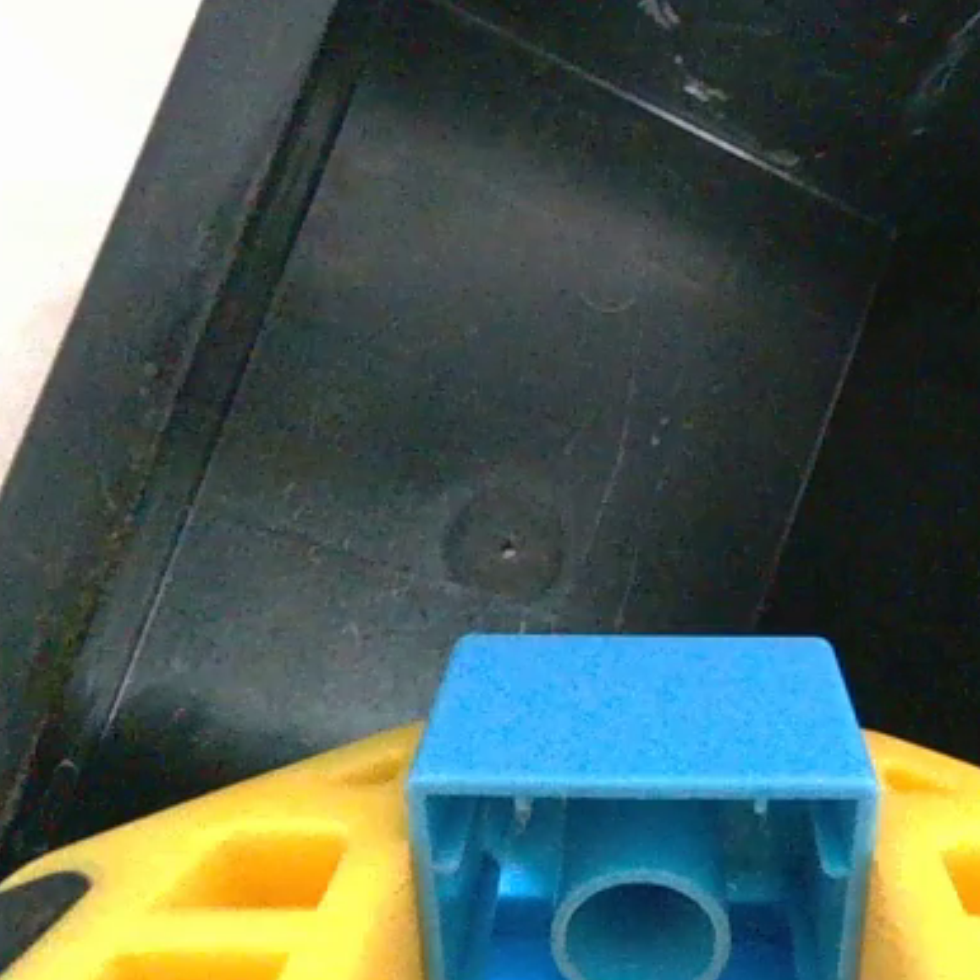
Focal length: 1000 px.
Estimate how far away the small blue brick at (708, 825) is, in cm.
6.7
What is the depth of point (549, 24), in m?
0.158
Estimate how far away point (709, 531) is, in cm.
18.2
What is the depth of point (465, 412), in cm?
16.6
